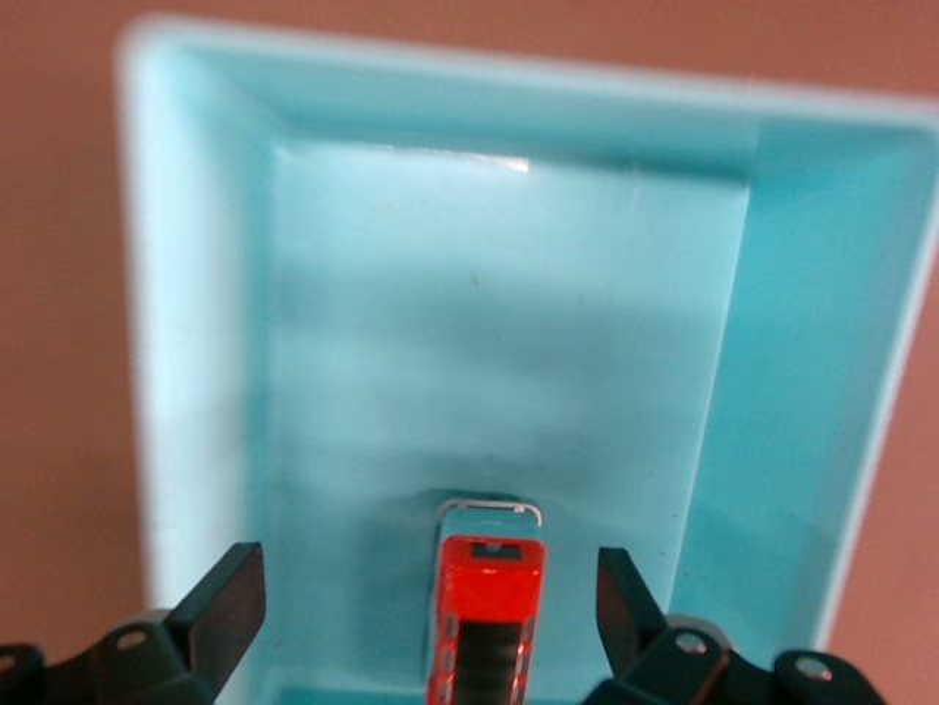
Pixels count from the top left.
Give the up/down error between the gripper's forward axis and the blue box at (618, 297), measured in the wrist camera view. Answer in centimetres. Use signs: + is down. -7.4
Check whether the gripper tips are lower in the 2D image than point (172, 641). no
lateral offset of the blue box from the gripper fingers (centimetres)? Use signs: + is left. -8.2
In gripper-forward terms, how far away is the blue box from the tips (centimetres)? 12.0
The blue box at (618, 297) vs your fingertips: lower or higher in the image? higher
